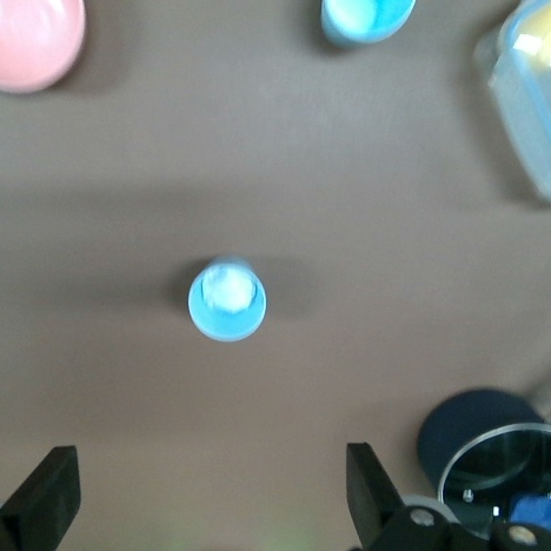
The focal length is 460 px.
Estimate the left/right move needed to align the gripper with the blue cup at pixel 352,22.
Right 118 mm.

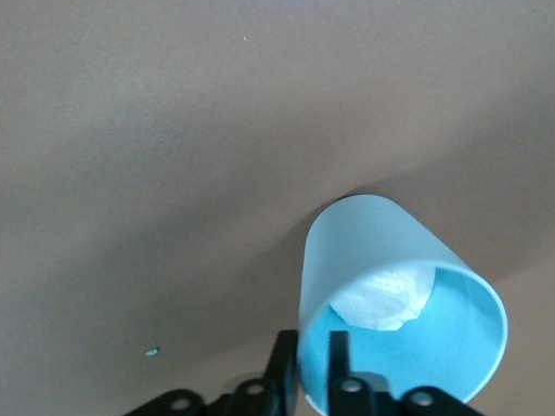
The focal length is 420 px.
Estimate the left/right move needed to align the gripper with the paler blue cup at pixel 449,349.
Right 54 mm.

